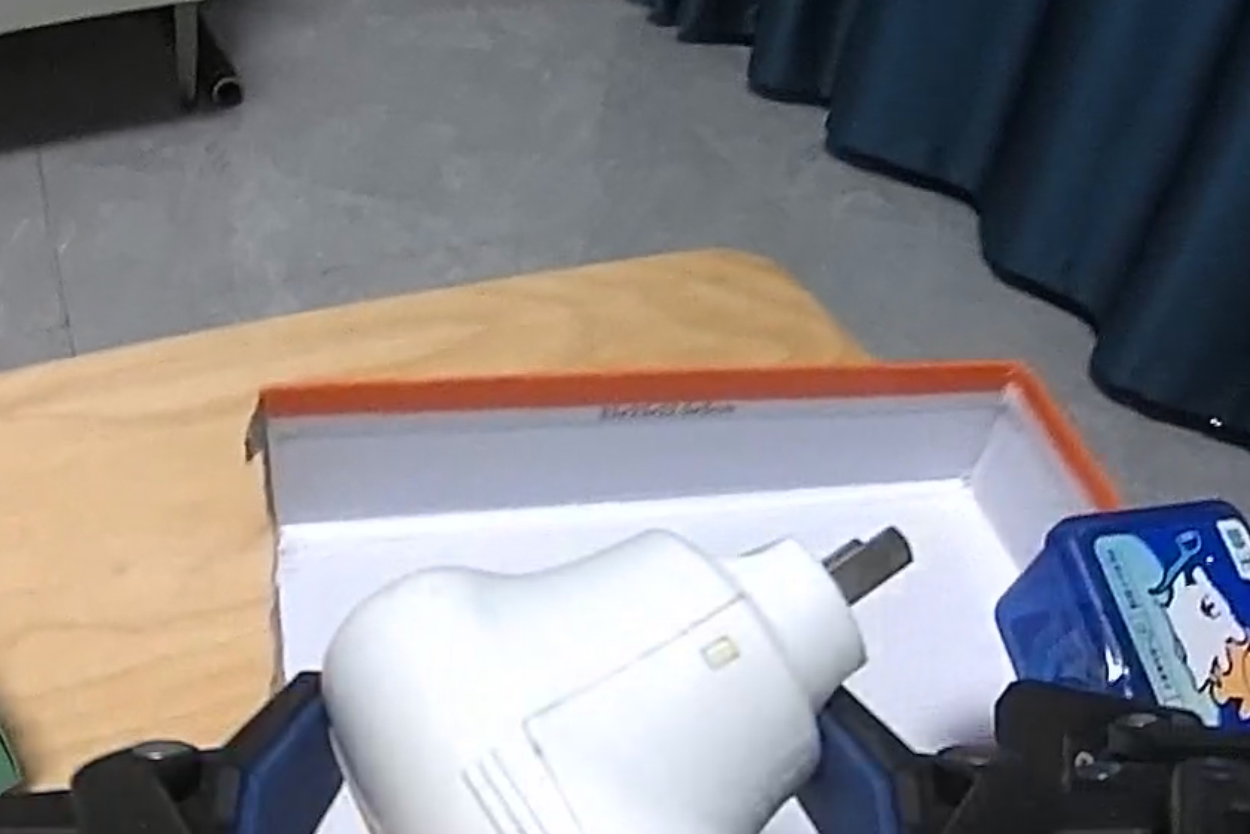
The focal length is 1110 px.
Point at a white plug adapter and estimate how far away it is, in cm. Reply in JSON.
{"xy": [596, 770], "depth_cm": 11.6}
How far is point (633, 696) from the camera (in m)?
0.122
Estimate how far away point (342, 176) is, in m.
1.197
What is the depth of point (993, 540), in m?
0.340
